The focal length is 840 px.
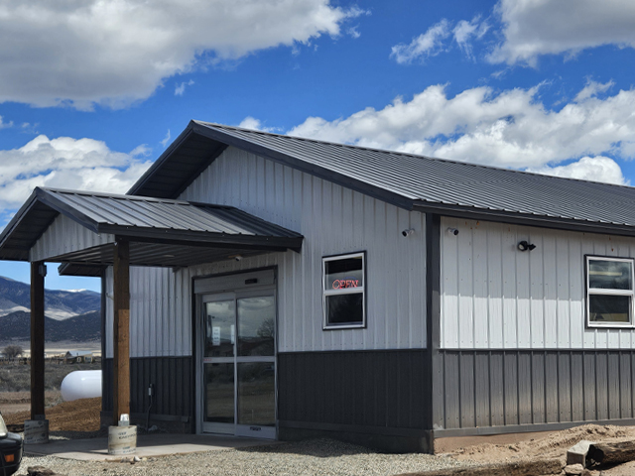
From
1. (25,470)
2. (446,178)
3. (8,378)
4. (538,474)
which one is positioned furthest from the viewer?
(8,378)

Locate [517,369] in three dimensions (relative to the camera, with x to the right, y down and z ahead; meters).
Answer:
(2.80, 1.84, 11.77)

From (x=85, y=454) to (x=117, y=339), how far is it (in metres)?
1.88

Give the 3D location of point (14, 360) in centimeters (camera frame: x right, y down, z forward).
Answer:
(-2293, 927, 6353)

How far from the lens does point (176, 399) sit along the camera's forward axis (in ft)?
51.9

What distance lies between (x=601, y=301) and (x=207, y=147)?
7.42 meters

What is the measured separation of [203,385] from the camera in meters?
15.4

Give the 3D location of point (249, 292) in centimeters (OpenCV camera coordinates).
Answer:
(-116, 92, 1430)

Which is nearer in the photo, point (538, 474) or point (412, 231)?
point (538, 474)

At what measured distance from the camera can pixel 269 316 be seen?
45.5 feet

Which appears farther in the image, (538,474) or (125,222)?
(125,222)

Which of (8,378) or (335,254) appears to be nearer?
(335,254)

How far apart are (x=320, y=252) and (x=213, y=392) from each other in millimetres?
3930

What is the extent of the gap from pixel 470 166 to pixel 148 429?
27.4 feet

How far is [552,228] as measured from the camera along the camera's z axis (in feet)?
39.9

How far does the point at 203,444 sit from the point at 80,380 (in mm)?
13103

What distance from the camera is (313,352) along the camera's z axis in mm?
12688

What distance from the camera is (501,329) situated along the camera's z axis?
38.3 feet

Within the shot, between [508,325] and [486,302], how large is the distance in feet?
1.70

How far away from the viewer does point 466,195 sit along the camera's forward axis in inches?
472

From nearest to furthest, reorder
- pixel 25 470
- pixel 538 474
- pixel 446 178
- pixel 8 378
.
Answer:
pixel 538 474, pixel 25 470, pixel 446 178, pixel 8 378

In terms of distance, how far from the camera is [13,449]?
7.66 m

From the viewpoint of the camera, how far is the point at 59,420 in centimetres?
2092
